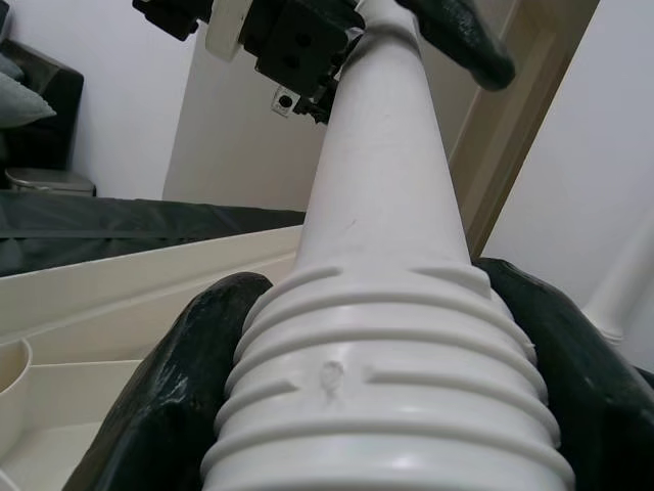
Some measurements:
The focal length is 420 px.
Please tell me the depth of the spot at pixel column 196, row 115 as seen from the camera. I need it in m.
Somewhere near 0.90 m.
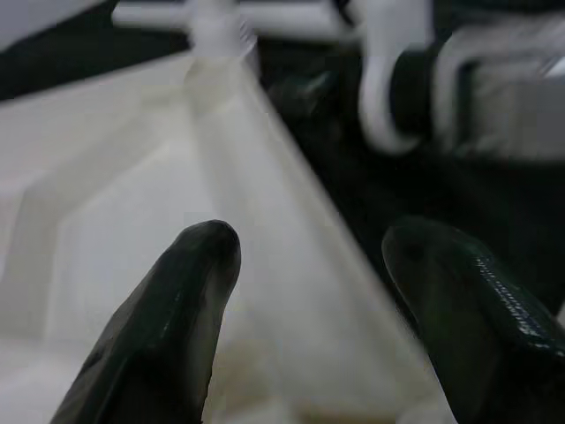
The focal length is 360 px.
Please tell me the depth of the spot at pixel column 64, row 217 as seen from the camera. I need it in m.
Somewhere near 0.24 m.
